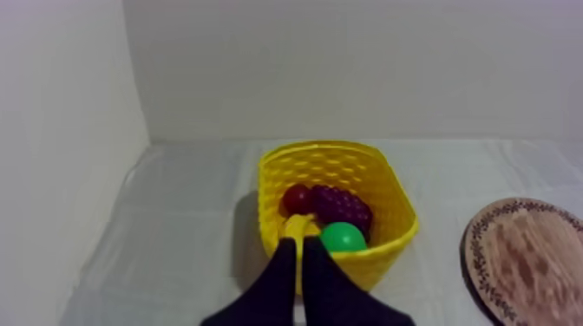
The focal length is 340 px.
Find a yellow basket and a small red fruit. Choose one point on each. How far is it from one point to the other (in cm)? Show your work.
Yellow basket: pixel (344, 164), depth: about 53.3 cm
Small red fruit: pixel (296, 199), depth: about 51.8 cm
Offset across the image: about 9.5 cm
Depth offset = 53.3 - 51.8 = 1.5 cm
Straight-line distance = sqrt(offset across the image^2 + depth offset^2) = sqrt(9.5^2 + 1.5^2) = 9.6 cm
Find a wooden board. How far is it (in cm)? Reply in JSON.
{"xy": [523, 237], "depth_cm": 44.8}
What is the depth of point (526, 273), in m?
0.39
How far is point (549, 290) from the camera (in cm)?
36.0
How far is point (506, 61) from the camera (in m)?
0.62
